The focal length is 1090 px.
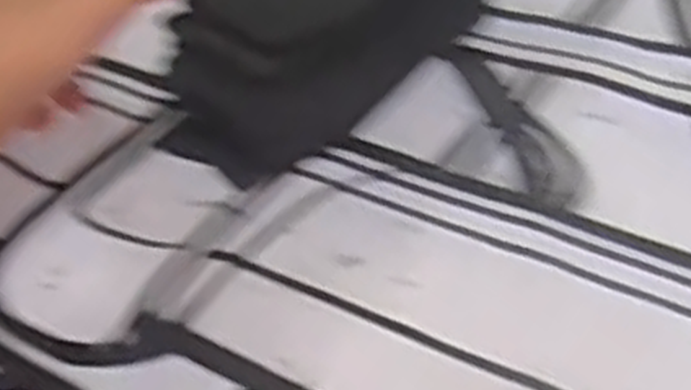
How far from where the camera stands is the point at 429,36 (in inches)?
22.99

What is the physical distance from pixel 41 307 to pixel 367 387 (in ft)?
0.491

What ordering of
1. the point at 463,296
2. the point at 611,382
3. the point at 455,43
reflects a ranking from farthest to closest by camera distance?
the point at 455,43 → the point at 463,296 → the point at 611,382

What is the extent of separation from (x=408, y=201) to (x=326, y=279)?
6.2 cm

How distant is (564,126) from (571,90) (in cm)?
3.3

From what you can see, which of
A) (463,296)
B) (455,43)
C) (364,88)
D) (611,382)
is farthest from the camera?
(455,43)

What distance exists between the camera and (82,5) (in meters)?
0.434

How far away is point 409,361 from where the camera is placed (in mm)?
439

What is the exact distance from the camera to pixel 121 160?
555 millimetres

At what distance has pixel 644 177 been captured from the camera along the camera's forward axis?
0.515 metres

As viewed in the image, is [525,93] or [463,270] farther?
[525,93]

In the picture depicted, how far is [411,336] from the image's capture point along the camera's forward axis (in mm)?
449

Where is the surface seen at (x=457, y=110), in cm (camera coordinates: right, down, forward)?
(5.8, -4.4, 56.9)

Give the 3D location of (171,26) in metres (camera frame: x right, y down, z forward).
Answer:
(-0.083, -0.081, 0.515)

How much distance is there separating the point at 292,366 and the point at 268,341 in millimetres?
18

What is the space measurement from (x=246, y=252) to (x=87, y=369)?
0.092m

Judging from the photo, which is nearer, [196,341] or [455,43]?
[196,341]

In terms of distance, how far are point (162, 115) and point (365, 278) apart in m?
0.169

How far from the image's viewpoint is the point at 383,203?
0.517 metres

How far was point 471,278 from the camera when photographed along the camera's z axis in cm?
47.2

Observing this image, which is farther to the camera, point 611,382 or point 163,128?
point 163,128

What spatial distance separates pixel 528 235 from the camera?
0.491 metres

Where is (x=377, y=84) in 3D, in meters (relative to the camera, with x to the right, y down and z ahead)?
(0.016, -0.057, 0.557)
